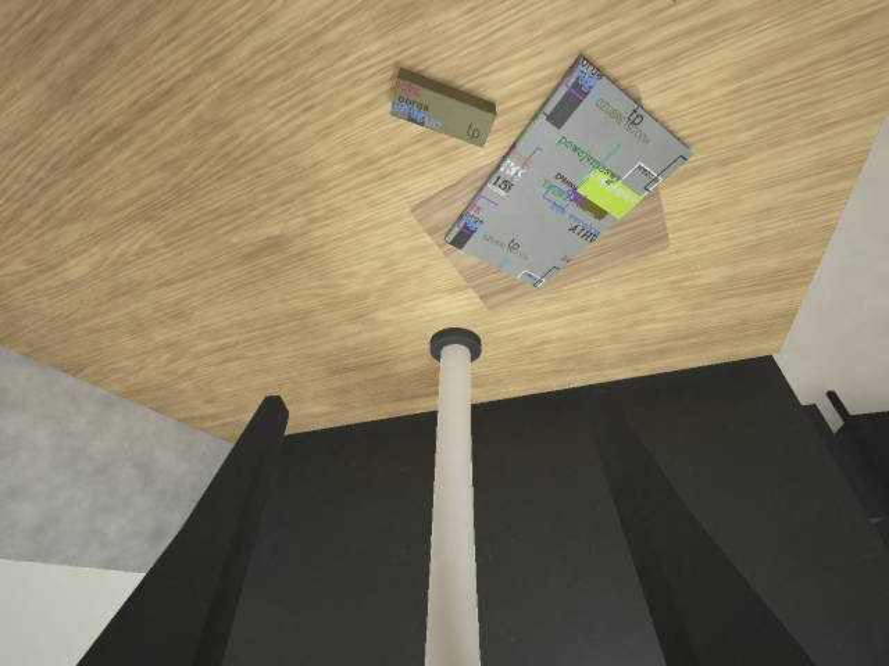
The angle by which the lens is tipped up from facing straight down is 53°.
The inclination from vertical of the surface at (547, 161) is 90°.
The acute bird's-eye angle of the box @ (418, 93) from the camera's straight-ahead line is 73°.
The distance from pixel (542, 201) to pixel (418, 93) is 17.2 centimetres.
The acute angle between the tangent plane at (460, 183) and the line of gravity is 88°.
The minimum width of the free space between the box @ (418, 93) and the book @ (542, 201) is 3.0 centimetres.
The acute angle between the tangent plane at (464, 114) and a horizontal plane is 0°.
